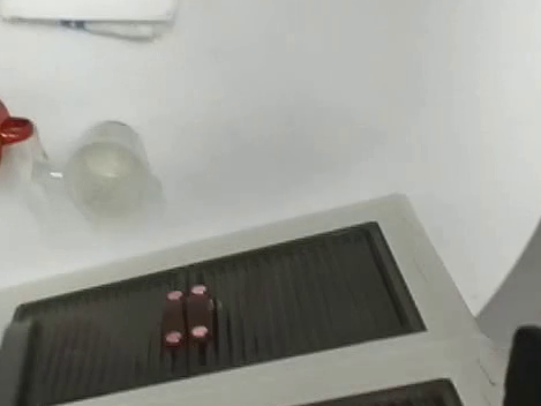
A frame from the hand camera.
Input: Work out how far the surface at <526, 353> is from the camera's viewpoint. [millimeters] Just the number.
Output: 164
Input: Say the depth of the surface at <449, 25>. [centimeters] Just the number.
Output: 85.4
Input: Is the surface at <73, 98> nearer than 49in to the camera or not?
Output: yes
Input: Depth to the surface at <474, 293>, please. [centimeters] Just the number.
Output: 98.6
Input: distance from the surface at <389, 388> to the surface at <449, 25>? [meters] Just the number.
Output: 0.374
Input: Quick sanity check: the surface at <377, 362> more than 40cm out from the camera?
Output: yes
